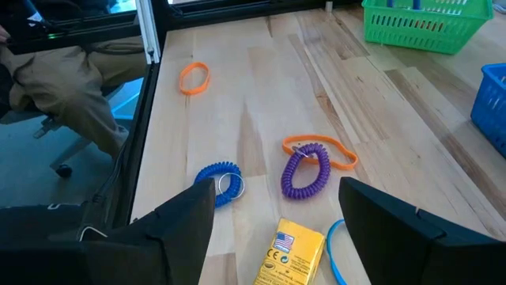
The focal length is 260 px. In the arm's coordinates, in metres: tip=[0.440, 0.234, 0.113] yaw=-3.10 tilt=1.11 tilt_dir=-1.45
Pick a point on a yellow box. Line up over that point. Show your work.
Yellow box: pixel (288, 252)
Where the gripper would land: (295, 264)
Offset right in the picture: about -0.005 m
Offset up in the picture: about 0.008 m
Picture right, in the arm's axes = (cos(yaw), sin(yaw)) = (cos(-3.10), sin(-3.10)) = (-0.999, -0.042)
Picture up, in the arm's axes = (-sin(yaw), cos(yaw)) = (0.042, -0.999)
Move = offset right * picture right + offset up * picture up = -0.005 * (-0.999, -0.042) + 0.008 * (0.042, -0.999) = (0.005, -0.008) m
New position = tip + move = (0.440, 0.234) + (0.005, -0.008) = (0.445, 0.226) m
Distance to move = sqrt(0.005^2 + (-0.008)^2) = 0.009 m
Lined up to begin with (within 0.02 m)? 0.009 < 0.02, so yes
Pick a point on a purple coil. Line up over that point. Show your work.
Purple coil: pixel (304, 174)
Where the gripper would land: (295, 264)
Offset right in the picture: about 0.017 m
Offset up in the picture: about 0.085 m
Picture right, in the arm's axes = (cos(yaw), sin(yaw)) = (cos(-3.10), sin(-3.10)) = (-0.999, -0.042)
Picture up, in the arm's axes = (-sin(yaw), cos(yaw)) = (0.042, -0.999)
Move = offset right * picture right + offset up * picture up = 0.017 * (-0.999, -0.042) + 0.085 * (0.042, -0.999) = (-0.013, -0.086) m
New position = tip + move = (0.440, 0.234) + (-0.013, -0.086) = (0.427, 0.148) m
Distance to move = sqrt((-0.013)^2 + (-0.086)^2) = 0.087 m
Lined up to begin with (within 0.02 m)? 0.087 >= 0.02, so no
